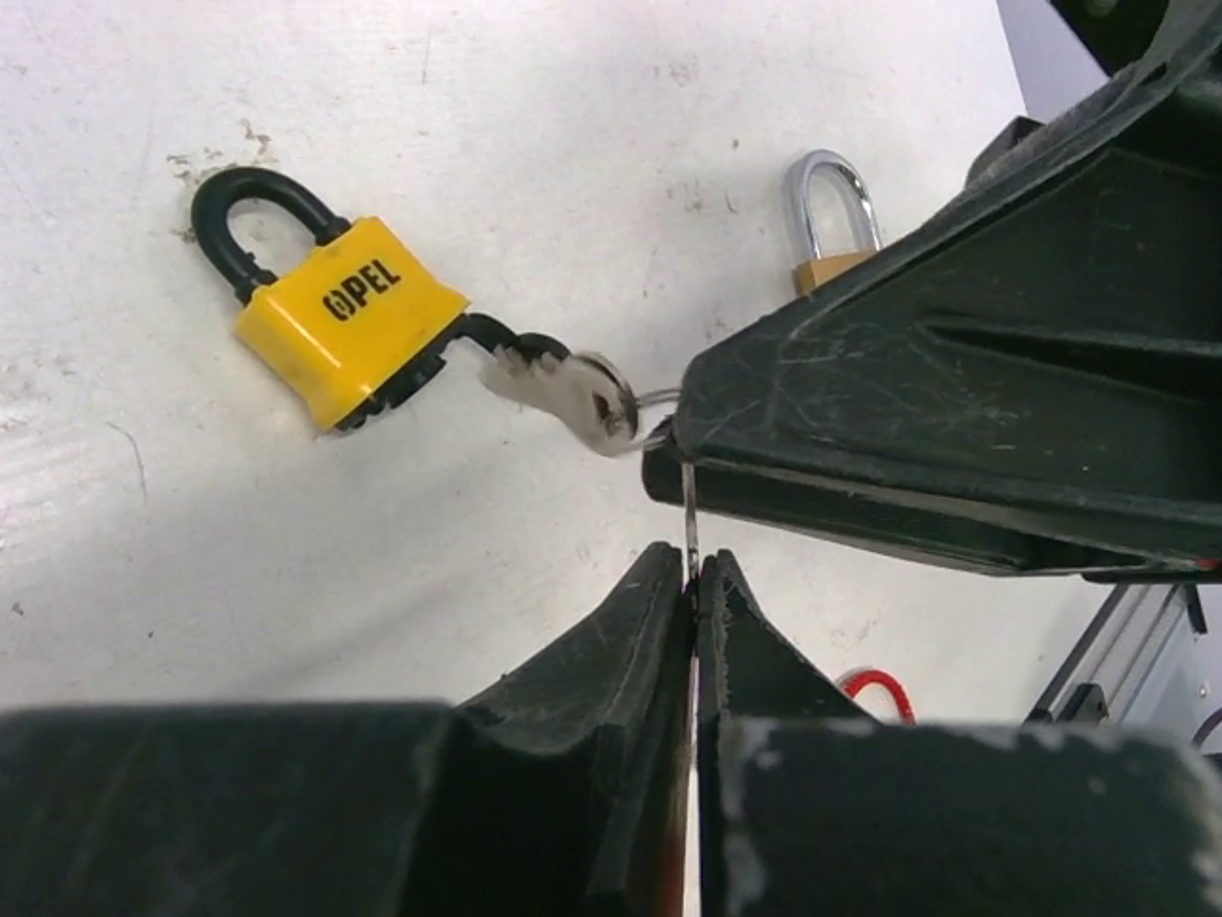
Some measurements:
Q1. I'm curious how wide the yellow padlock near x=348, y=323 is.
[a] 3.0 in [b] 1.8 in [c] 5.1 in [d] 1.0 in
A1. b

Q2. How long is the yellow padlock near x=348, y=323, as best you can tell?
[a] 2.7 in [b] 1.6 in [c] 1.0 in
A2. a

